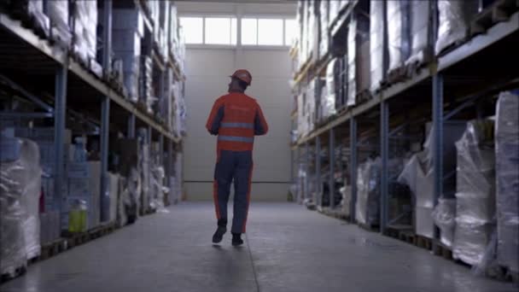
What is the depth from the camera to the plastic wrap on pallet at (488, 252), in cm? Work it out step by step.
Edge pixels: (497, 233), (473, 273)
True span across the line of sight: about 32.0 cm
Span in pixels = sqrt((497 - 473)^2 + (273 - 233)^2) = 47 px
Focal length: about 580 px
Distance from the camera = focal length * true span / span in pixels = 580 * 32.0 / 47 = 394.9 cm
